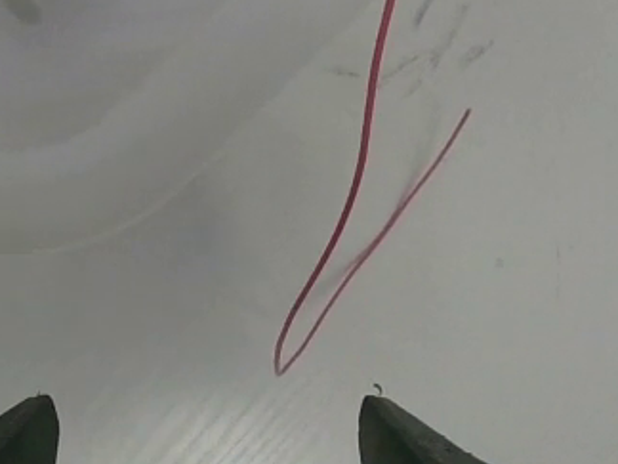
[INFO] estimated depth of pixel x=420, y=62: 23.2 cm
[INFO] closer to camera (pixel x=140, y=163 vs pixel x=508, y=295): Pixel x=140, y=163
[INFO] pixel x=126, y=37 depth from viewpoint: 20.6 cm
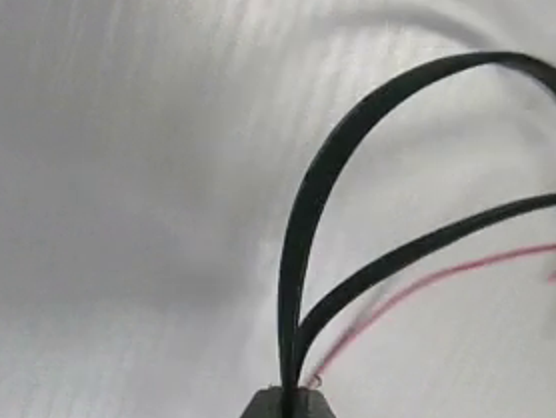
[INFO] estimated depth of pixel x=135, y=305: 16.5 cm
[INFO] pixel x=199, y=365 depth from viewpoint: 17.3 cm
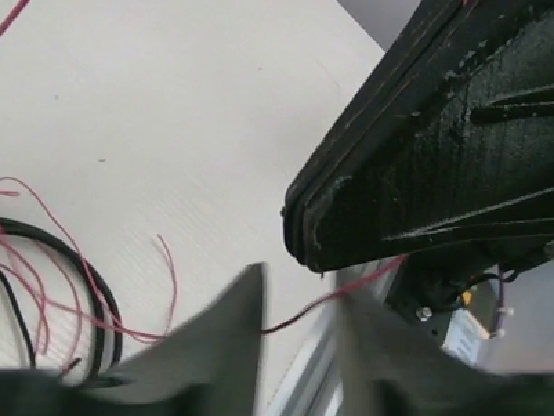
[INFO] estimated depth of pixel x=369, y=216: 9.3 cm
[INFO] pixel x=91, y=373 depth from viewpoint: 32.2 cm
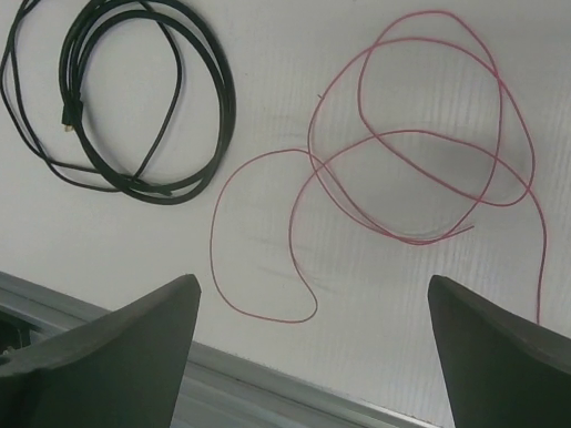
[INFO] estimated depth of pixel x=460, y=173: 24.0 cm
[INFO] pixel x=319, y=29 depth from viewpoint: 26.3 cm
